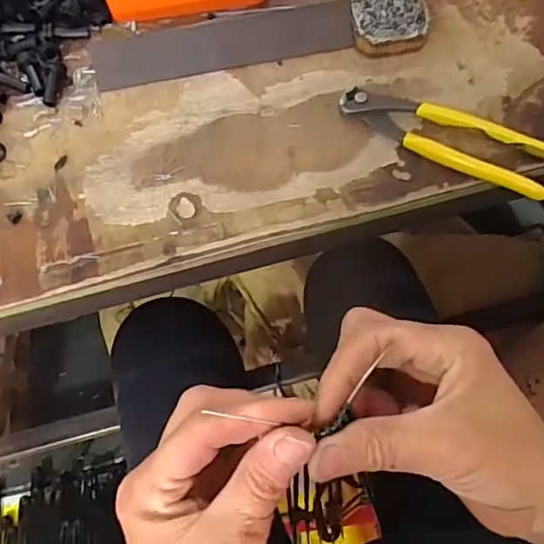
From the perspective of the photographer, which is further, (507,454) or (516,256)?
(516,256)

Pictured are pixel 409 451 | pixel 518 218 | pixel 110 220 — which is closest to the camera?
pixel 409 451

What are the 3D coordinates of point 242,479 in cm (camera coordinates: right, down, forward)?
(-1.2, 8.2, 22.4)

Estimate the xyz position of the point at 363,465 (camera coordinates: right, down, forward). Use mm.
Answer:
(35, 75, 217)

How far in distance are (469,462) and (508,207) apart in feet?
3.409

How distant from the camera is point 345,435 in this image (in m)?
0.218

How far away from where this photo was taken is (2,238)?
41.9 centimetres

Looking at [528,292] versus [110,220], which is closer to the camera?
[110,220]

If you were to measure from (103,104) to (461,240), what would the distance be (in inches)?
30.79

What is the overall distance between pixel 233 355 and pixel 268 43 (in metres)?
0.268

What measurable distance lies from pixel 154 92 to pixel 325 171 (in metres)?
0.162

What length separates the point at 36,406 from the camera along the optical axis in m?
1.089

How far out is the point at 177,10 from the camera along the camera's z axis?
49.1 cm

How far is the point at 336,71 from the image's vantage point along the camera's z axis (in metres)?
0.454

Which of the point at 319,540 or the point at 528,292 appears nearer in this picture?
the point at 319,540

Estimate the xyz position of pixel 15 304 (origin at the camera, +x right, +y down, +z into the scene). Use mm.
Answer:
(-184, 23, 398)

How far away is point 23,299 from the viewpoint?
0.398 metres

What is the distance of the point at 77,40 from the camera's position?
1.580ft

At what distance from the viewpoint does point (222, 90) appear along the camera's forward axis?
1.498 ft

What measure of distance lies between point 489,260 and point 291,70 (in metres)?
0.702

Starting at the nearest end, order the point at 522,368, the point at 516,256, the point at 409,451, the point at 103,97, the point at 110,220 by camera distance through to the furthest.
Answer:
1. the point at 409,451
2. the point at 110,220
3. the point at 103,97
4. the point at 522,368
5. the point at 516,256

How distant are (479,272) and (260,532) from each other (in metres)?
0.917

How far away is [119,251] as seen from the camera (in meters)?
0.408
